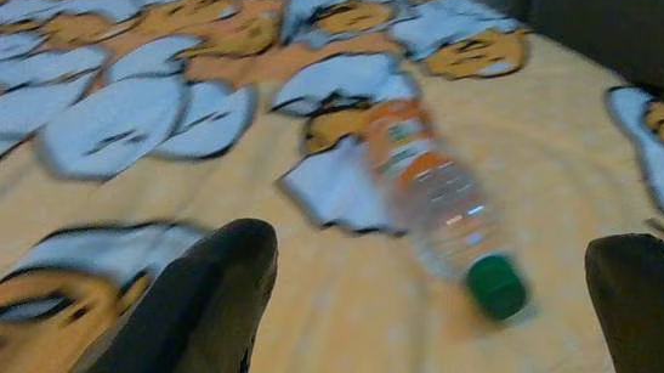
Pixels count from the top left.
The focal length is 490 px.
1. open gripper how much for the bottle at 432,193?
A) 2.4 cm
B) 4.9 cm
B
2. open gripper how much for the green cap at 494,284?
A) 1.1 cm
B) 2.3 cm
B
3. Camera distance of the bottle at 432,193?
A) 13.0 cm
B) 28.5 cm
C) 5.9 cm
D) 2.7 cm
B
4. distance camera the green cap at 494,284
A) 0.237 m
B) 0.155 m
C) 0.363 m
A
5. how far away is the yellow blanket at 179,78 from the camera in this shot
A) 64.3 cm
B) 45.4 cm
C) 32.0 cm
B
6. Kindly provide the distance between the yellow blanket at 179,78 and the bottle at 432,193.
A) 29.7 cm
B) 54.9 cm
A
